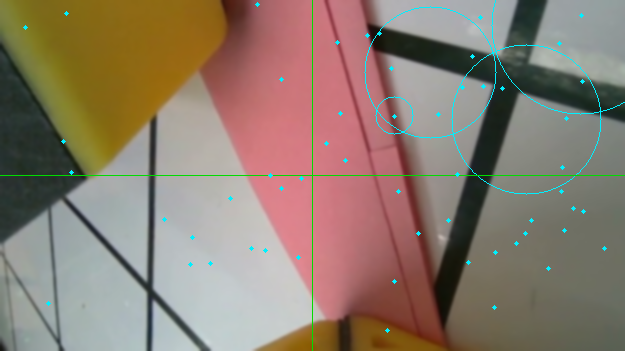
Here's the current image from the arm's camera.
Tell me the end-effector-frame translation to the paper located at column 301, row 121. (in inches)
left: 0.4; up: 1.6; forward: 0.8
